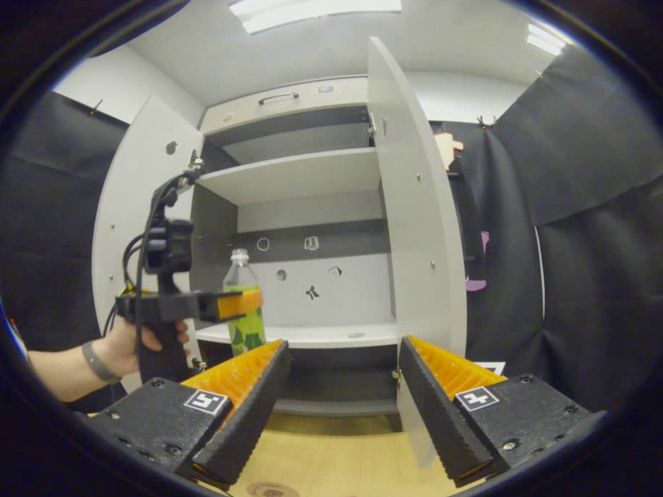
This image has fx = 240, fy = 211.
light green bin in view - N.
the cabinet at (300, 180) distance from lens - 593 mm.
